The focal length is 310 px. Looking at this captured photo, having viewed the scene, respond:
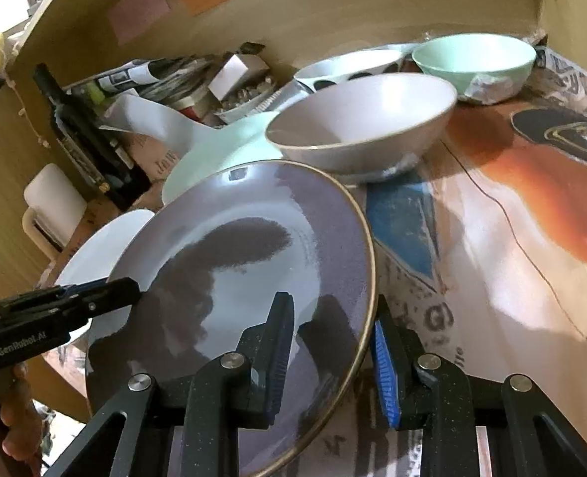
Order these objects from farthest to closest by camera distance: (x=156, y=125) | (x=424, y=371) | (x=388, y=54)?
(x=156, y=125) > (x=388, y=54) > (x=424, y=371)

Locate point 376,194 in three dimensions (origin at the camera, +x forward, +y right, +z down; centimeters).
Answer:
(22.0, 6.1, -3.3)

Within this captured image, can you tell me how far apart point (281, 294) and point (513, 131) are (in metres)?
0.24

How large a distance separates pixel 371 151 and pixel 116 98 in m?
0.42

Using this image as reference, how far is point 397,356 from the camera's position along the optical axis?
0.264ft

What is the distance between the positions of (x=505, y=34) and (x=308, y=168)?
39.5 centimetres

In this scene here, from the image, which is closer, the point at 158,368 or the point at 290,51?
the point at 158,368

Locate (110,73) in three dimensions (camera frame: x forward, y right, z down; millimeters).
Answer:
(365, -292, -248)

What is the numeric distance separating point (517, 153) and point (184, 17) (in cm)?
51.7

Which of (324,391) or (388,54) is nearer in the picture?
(324,391)

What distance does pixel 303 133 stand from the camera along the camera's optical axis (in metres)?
0.27

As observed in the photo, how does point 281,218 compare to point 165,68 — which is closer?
point 281,218

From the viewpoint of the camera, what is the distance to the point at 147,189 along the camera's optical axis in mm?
445

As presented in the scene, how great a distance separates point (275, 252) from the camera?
0.536ft

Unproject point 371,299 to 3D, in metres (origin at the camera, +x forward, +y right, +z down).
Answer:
(0.105, 0.027, 0.022)

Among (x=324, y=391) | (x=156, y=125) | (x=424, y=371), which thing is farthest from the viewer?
(x=156, y=125)

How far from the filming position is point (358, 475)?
0.335ft

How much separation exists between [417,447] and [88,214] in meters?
0.53

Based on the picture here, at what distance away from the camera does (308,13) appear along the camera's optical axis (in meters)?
0.36

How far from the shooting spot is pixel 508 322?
0.379 feet

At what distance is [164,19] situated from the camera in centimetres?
40.1

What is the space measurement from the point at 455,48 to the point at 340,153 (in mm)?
274

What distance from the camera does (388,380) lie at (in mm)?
78
